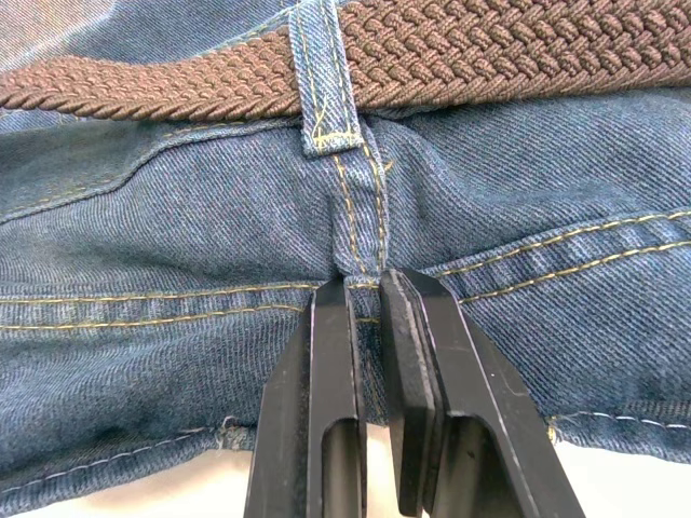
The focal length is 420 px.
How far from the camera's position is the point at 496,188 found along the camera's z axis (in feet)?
0.324

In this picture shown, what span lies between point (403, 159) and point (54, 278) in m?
0.098

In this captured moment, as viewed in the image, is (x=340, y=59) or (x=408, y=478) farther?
(x=340, y=59)

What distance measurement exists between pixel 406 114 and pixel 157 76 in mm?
66

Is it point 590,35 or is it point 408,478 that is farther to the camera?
point 590,35

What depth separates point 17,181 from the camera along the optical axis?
12.6cm

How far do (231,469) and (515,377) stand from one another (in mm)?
80

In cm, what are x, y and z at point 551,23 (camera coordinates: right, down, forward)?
(4.8, -5.2, 9.4)

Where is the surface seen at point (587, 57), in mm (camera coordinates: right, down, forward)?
(56, -44, 95)

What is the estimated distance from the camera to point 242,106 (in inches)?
4.02

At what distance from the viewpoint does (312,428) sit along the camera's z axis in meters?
0.058

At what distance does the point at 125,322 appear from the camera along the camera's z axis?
108mm

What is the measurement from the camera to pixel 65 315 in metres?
0.110

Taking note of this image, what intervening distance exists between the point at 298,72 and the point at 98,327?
82 mm

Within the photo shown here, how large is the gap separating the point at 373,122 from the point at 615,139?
2.18 inches

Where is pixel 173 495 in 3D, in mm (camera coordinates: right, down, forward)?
(-44, 64, 109)

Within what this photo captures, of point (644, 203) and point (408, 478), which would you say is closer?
point (408, 478)

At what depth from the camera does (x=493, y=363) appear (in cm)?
6.5

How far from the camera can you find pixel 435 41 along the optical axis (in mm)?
97

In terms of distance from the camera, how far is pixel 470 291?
0.094 metres

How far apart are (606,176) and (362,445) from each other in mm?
80
